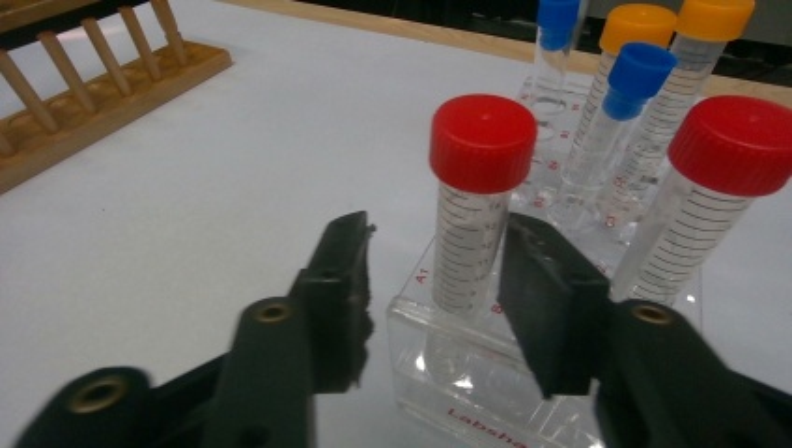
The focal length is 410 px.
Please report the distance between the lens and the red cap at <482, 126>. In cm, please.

6.8 centimeters or so.

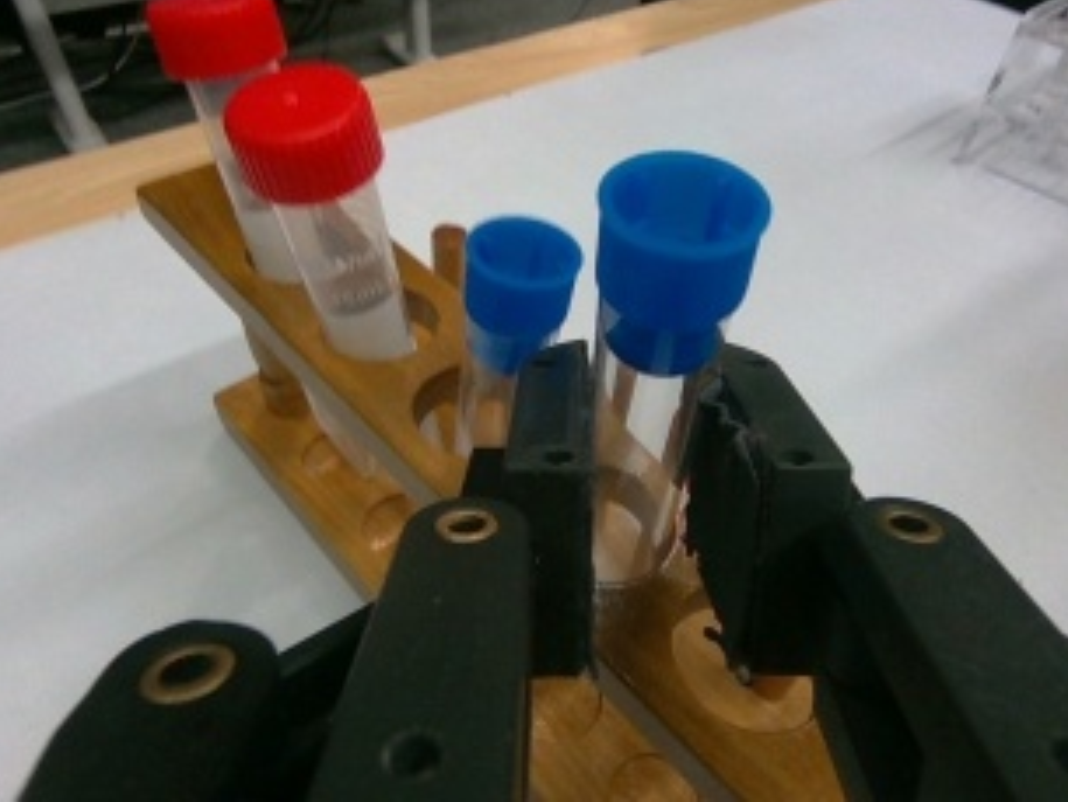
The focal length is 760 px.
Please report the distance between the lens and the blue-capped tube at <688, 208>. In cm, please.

6.9 centimeters or so.

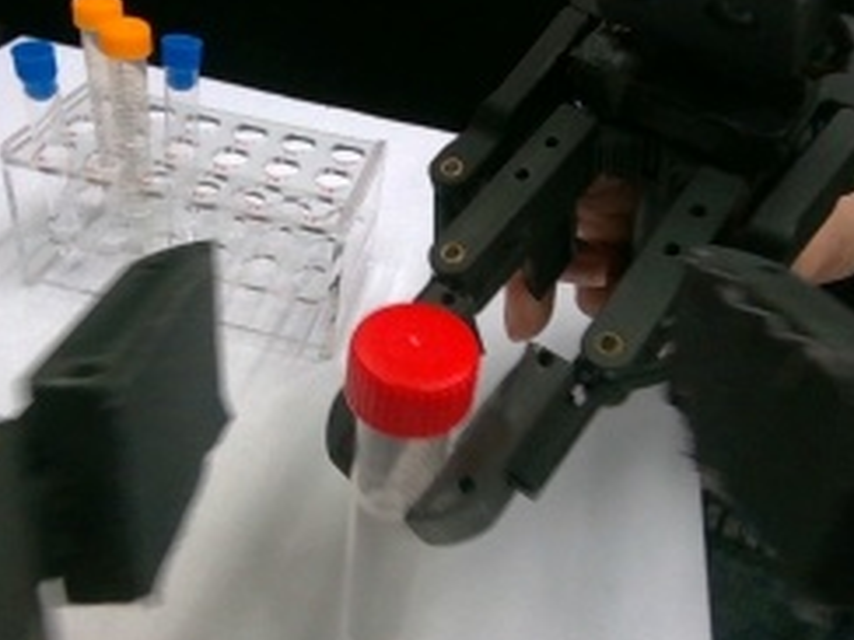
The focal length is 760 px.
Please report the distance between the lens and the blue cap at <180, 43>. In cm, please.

32.1 centimeters or so.

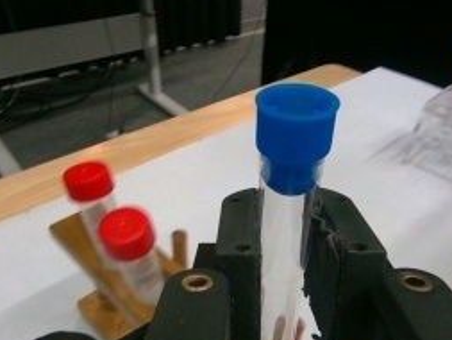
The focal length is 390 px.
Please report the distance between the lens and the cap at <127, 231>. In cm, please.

14.9 centimeters or so.

